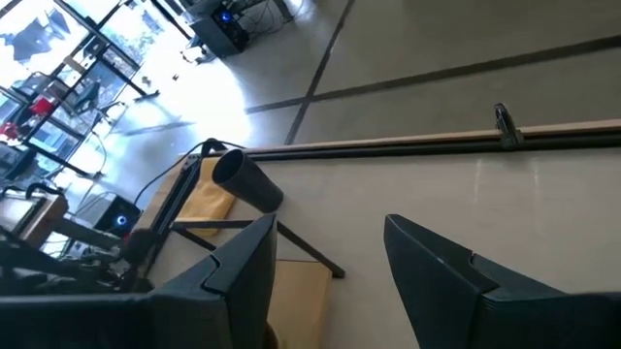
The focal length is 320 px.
Could you work out the distance between the point at (x=462, y=45) and the point at (x=445, y=295) in cm? Write numbers in words.
=> two hundred twenty-one centimetres
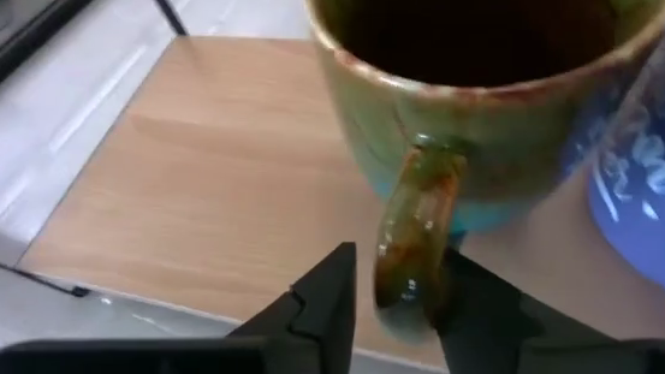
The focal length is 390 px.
Could you work out the distance between the point at (x=101, y=330) and the point at (x=260, y=211) in cm? Write numbers in words.
=> fourteen centimetres
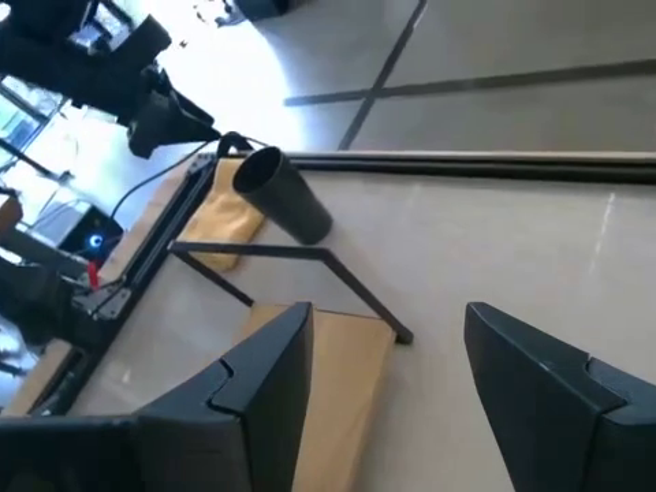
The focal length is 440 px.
Could you work out the distance between the point at (x=360, y=66) and the point at (x=289, y=22) in cm? Write numbers in words.
=> one hundred twenty-two centimetres
